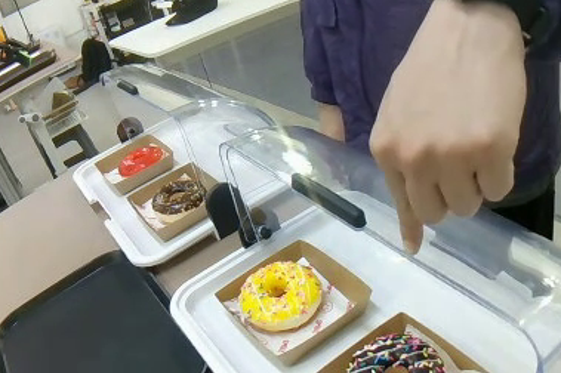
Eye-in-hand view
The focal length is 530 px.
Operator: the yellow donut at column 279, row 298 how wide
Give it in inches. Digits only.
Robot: 3.6
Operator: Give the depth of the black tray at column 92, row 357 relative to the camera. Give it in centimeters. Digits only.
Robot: 62.9
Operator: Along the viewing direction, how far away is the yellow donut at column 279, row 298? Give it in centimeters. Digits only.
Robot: 58.3
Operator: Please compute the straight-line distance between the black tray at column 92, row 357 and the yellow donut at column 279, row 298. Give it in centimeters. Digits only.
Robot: 26.0
